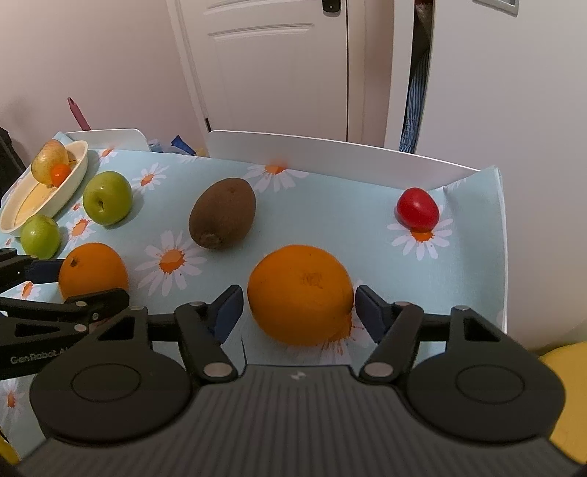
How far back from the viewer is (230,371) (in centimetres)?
5.6

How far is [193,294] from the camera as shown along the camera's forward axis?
0.597ft

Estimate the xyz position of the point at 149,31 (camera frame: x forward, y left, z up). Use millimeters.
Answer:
(832, 654, 863)

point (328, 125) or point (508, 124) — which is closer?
point (508, 124)

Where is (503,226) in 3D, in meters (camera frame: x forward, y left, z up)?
(0.134, -0.126, 0.001)

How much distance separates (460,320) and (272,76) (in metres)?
1.202

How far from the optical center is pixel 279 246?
0.670 feet

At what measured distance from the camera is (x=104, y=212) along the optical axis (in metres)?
0.210

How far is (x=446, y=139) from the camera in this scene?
24.9 cm

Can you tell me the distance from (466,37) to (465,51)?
14 millimetres

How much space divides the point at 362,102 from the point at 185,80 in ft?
2.878

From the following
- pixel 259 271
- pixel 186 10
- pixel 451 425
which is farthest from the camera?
pixel 186 10

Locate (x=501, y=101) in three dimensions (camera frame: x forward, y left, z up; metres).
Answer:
(0.189, -0.197, 0.123)

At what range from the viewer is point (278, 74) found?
103.1 centimetres

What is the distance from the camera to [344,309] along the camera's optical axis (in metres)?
0.122

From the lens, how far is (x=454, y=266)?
0.559 feet

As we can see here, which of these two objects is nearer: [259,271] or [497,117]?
[259,271]

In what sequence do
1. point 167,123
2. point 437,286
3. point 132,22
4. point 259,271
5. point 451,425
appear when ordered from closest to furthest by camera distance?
point 451,425 → point 259,271 → point 437,286 → point 132,22 → point 167,123

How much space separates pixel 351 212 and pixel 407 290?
3.09 inches

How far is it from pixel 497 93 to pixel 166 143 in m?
1.349

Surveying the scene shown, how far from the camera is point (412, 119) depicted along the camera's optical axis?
254 mm

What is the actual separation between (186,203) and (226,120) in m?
1.228

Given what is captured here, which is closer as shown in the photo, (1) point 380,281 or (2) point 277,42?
(1) point 380,281
